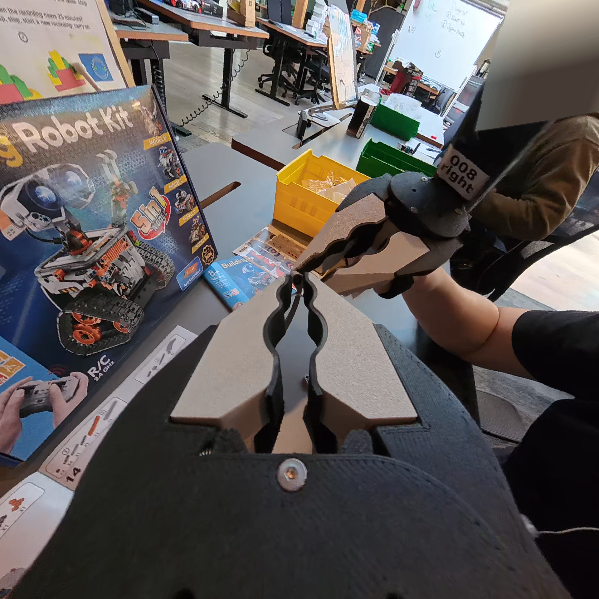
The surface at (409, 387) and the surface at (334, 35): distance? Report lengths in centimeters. 140.6 cm
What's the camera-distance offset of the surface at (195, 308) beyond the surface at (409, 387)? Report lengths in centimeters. 30.4 cm
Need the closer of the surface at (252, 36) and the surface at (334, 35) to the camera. the surface at (334, 35)
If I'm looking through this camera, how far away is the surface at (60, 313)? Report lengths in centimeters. 22.1 cm
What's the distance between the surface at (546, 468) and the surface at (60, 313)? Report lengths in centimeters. 53.2 cm
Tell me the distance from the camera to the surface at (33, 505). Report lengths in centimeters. 20.3 cm
